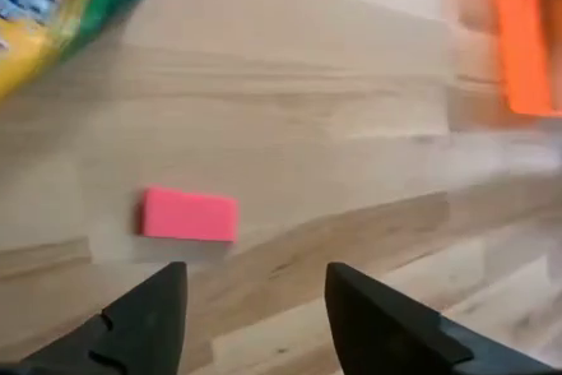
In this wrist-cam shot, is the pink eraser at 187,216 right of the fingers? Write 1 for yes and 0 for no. 0
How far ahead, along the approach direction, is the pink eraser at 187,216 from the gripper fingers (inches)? approx. 3.3 in
